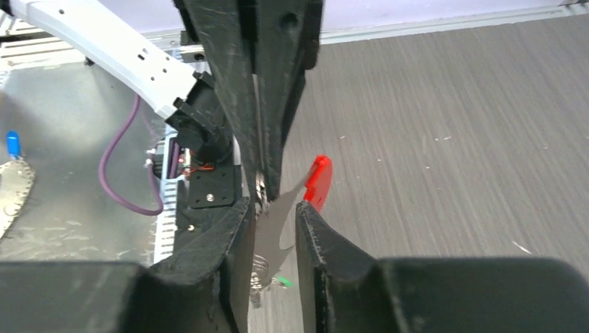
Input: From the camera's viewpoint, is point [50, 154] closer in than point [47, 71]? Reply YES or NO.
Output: YES
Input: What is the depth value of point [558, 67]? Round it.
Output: Point [558, 67] sits about 61 cm away.
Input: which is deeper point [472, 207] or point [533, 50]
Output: My answer is point [533, 50].
